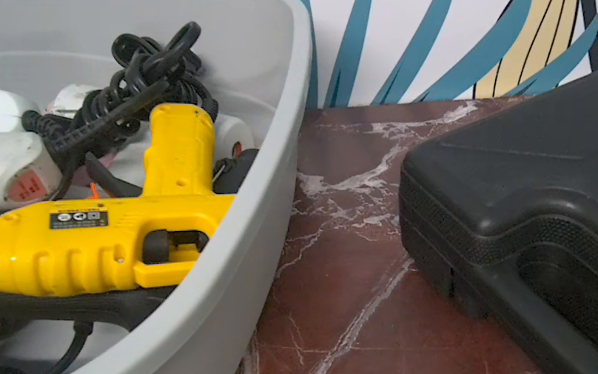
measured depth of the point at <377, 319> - 24.9 cm
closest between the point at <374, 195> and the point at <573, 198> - the point at <573, 198>
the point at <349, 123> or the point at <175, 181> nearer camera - the point at <175, 181>
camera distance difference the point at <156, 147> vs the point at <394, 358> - 3.7 cm
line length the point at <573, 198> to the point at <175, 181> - 17.8 cm
